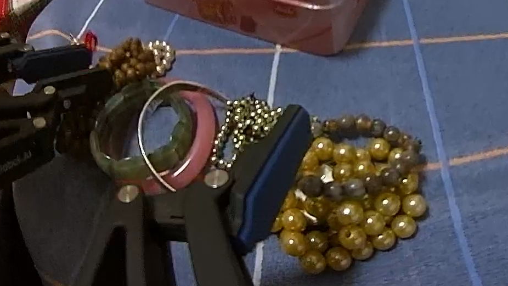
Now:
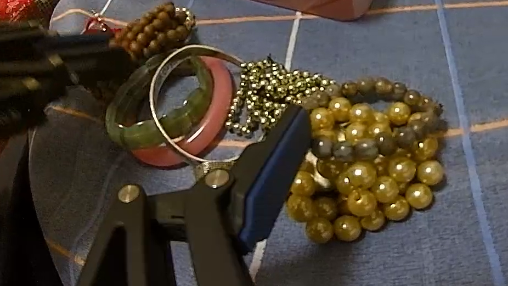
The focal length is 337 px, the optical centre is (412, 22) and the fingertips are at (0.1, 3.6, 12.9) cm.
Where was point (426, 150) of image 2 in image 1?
[409, 185]
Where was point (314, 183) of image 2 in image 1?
[304, 218]
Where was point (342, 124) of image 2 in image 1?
[326, 163]
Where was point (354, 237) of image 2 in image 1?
[345, 266]
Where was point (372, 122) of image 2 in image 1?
[356, 160]
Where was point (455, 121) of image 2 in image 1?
[433, 155]
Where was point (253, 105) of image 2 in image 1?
[240, 144]
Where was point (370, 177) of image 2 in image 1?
[358, 213]
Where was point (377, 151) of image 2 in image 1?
[364, 191]
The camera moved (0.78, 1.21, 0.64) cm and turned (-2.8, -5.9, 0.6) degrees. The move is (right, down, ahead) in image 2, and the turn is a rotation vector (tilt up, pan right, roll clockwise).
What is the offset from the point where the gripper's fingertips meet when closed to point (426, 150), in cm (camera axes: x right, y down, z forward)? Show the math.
In image 1: (409, 185)
Lens distortion: significant, but it mostly cancels in the depth
Corrected for the turn = (409, 185) rotated by (2.8, 5.9, -0.6) degrees = (445, 166)
Disparity in x = 445 − 426 = 19 px
Pixels from centre = 445 − 412 = 33 px
Depth = (focal length × move right − pixels from centre × move ahead) ÷ disparity = (337 × 0.78 − 33 × 0.64) ÷ 19 = (262.86 − 21.12) ÷ 19 = 241.74 ÷ 19 = 12.7 cm
Right of the camera ≈ 0.6 cm
Down from the camera ≈ 5.1 cm
Offset = (right, down, depth) − fingertips = (0.6, 5.1, 12.7) − (0.1, 3.6, 12.9) = (0.5, 1.5, -0.2) cm
Between the fingers? maybe
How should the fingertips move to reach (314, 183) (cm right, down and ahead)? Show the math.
In image 1: (304, 218)
Lens distortion: too large to triangulate
Depth ≈ 11.8 cm
Right of the camera ≈ -3.9 cm
Down from the camera ≈ 6.3 cm
Offset = (right, down, depth) − fingertips = (-3.9, 6.3, 11.8) − (0.1, 3.6, 12.9) = (-4.0, 2.7, -1.1) cm
Between the fingers? no
